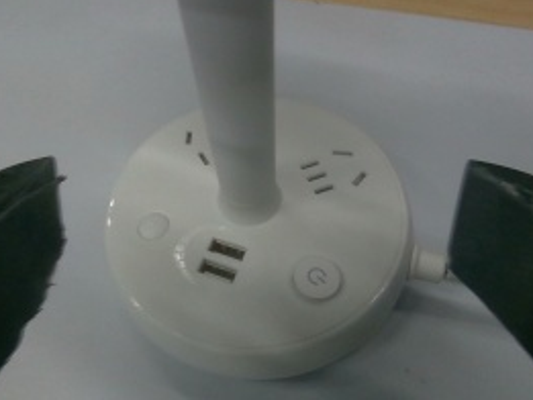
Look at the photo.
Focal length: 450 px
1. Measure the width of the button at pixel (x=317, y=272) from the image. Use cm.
about 1.5 cm
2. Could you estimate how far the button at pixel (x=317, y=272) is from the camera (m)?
about 0.148 m
